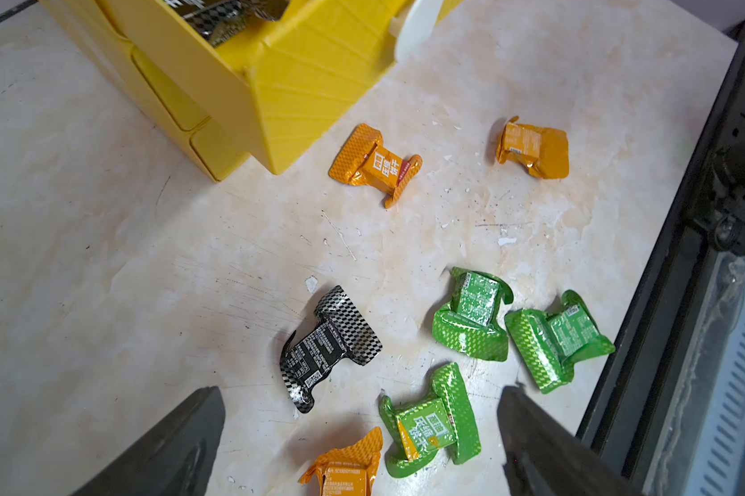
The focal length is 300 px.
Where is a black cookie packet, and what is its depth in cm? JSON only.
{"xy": [342, 337], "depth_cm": 25.4}
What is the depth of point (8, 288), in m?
0.25
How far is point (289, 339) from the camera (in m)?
0.24
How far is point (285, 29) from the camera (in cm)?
8.5
